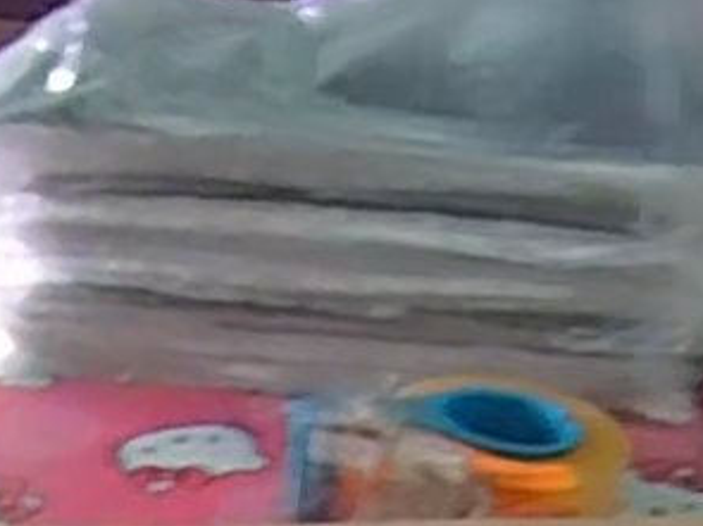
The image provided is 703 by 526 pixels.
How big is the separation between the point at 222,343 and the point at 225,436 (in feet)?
0.232

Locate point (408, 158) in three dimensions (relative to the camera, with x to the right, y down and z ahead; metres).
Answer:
(0.035, -0.064, 0.921)

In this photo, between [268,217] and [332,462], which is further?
[268,217]

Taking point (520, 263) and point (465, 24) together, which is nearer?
point (520, 263)

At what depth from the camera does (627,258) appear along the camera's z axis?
90.5 centimetres

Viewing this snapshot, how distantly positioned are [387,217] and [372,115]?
8.9 cm

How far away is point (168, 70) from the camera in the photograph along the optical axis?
102.7 cm

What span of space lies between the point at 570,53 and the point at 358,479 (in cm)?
49.6

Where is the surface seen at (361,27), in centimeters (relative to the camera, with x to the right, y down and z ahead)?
(0.7, -16.6, 105.8)

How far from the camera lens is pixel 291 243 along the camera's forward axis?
0.909 m

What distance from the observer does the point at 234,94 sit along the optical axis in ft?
3.213

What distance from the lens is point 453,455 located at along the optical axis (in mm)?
745

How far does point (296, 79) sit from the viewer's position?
101.4 centimetres

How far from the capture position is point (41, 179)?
3.054ft

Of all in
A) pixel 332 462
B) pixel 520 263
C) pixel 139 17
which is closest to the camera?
pixel 332 462

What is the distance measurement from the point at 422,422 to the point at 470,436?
0.101ft

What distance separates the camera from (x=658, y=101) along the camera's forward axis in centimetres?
95.4

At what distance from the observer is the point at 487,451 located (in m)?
0.755

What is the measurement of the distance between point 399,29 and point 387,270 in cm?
21.8

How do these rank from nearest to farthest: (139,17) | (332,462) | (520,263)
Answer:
(332,462)
(520,263)
(139,17)

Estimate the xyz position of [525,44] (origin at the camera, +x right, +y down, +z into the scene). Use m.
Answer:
(0.129, -0.163, 1.115)

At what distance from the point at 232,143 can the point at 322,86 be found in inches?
4.74

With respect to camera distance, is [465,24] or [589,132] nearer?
[589,132]
